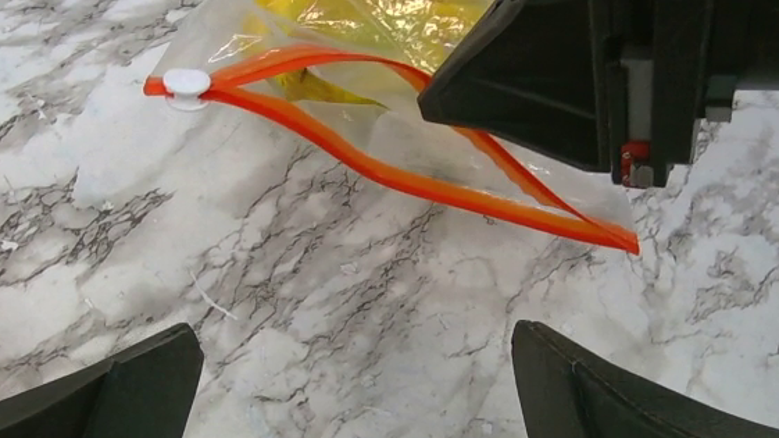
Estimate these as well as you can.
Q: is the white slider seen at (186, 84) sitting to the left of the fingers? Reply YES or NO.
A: YES
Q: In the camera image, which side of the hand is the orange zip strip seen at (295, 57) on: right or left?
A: left
